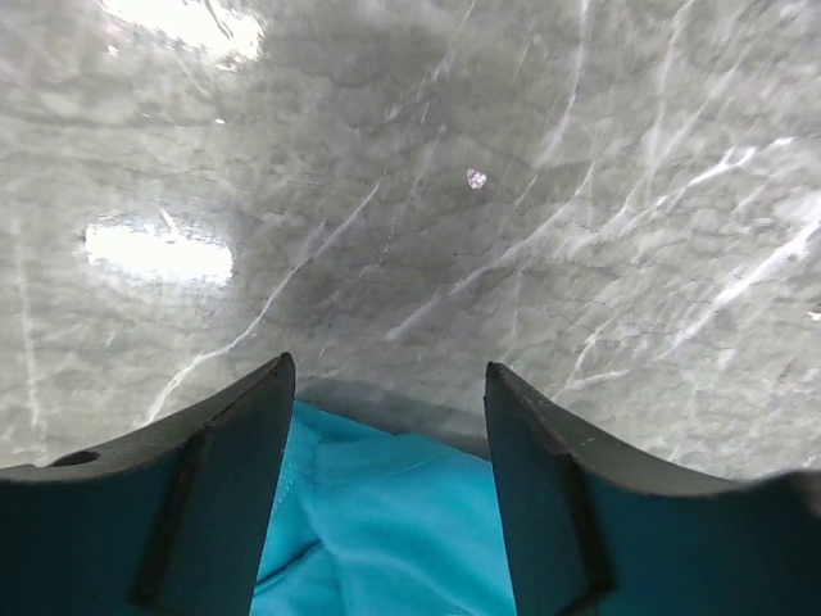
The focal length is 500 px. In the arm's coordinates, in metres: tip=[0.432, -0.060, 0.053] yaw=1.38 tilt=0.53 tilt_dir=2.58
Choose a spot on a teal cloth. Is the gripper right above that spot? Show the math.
Teal cloth: at (386, 525)
Going straight down, the gripper lands at: (370, 318)
Offset right in the image ≈ 0.004 m
Offset up in the image ≈ -0.091 m
Image right, in the arm's axes = (cos(yaw), sin(yaw)) = (cos(1.38), sin(1.38)) = (0.190, 0.982)
Image up, in the arm's axes = (-sin(yaw), cos(yaw)) = (-0.982, 0.190)
Move = offset right × image right + offset up × image up = 0.004 × (0.190, 0.982) + (-0.091) × (-0.982, 0.190) = (0.090, -0.013) m
Target = tip + move = (0.432, -0.060) + (0.090, -0.013) = (0.522, -0.073) m
Distance to move = √(0.090² + (-0.013)²) = 0.091 m
Lined up (within 0.02 m)? 0.091 ≥ 0.02, so no
